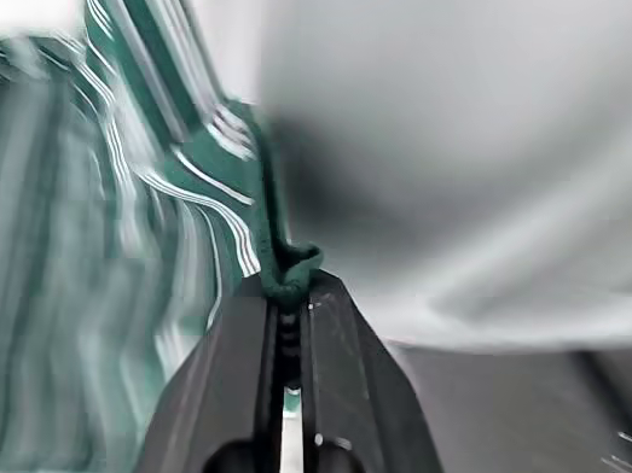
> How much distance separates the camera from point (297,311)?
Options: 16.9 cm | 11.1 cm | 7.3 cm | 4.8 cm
7.3 cm
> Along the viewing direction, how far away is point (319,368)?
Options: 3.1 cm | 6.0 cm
6.0 cm
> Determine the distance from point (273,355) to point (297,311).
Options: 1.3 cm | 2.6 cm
1.3 cm
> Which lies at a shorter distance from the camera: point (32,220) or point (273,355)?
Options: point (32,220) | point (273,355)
point (273,355)
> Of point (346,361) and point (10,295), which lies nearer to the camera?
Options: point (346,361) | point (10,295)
point (346,361)
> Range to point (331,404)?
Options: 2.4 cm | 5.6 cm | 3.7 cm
5.6 cm
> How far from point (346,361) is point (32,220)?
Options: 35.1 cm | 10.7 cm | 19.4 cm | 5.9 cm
19.4 cm
